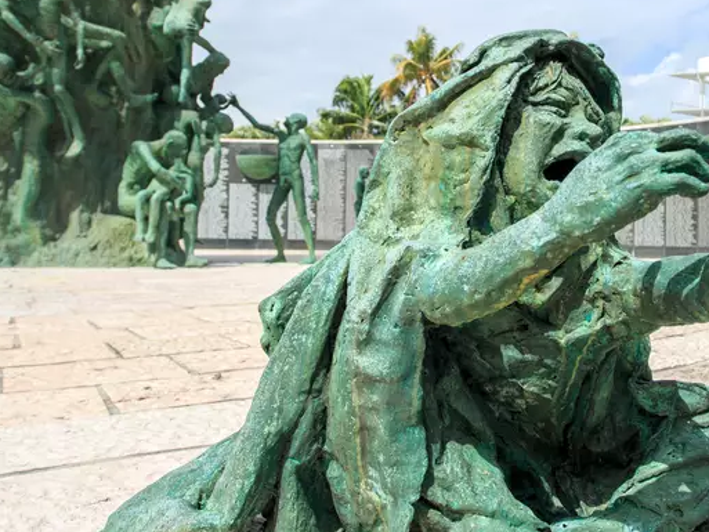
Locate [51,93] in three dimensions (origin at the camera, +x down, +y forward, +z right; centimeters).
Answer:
(-241, 1058, -411)

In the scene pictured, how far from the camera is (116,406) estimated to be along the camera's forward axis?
3286mm

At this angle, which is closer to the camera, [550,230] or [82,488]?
[550,230]

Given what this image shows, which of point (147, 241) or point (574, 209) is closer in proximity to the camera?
point (574, 209)

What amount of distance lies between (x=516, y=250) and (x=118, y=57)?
10.8 meters

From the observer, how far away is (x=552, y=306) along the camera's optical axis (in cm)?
152

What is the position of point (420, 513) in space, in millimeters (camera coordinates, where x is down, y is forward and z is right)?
(501, 1545, 143)

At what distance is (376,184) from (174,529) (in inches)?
32.4

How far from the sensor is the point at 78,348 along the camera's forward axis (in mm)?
4557

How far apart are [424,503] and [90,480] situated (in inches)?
50.9

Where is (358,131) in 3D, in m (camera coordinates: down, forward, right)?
(-5.27, 28.66, 0.26)

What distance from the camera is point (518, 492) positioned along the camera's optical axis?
1707mm

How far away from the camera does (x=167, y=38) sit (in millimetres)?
11360

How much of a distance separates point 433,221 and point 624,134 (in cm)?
46

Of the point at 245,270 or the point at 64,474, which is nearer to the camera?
the point at 64,474

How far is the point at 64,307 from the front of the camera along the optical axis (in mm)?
6392

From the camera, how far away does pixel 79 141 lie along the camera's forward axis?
10662 mm

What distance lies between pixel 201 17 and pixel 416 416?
36.1 feet

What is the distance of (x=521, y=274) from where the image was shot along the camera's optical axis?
128cm

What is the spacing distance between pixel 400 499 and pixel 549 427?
405 mm

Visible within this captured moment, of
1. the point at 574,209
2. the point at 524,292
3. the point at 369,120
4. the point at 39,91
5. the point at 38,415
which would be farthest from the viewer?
the point at 369,120

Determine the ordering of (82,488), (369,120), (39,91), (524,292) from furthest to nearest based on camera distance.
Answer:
(369,120)
(39,91)
(82,488)
(524,292)

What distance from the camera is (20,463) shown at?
2.57m
